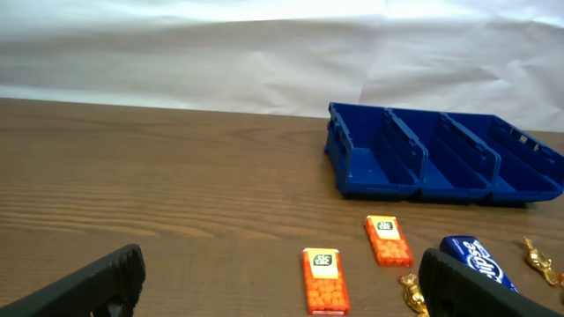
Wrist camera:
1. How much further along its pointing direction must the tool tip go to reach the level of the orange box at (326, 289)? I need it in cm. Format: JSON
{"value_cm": 11.3}
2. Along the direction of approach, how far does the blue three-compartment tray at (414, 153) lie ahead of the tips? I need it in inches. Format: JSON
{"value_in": 11.1}
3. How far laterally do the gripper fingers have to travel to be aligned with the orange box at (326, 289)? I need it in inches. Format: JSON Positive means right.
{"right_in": 1.5}
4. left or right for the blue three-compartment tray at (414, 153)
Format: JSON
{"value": "right"}
